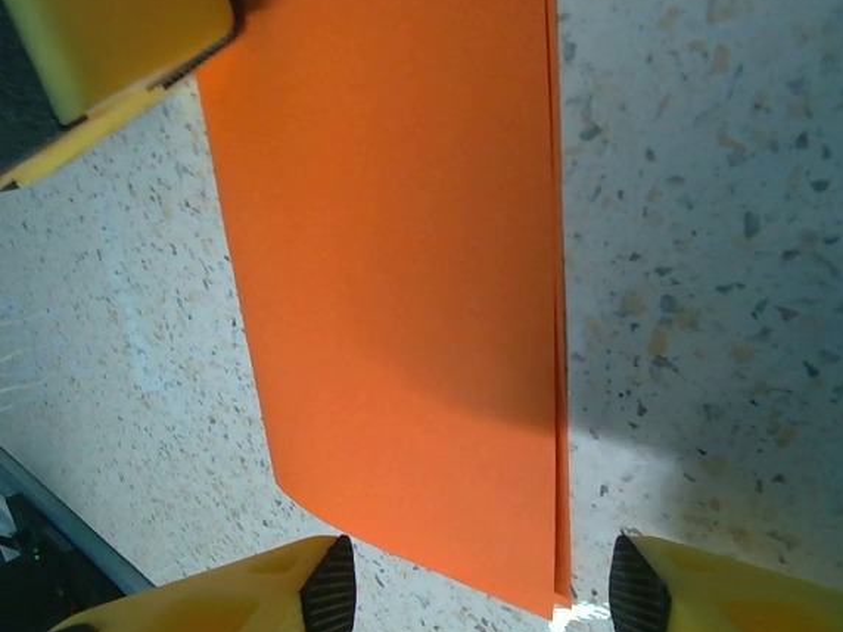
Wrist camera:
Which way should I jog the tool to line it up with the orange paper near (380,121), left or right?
left

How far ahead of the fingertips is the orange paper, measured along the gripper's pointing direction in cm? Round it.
about 5 cm

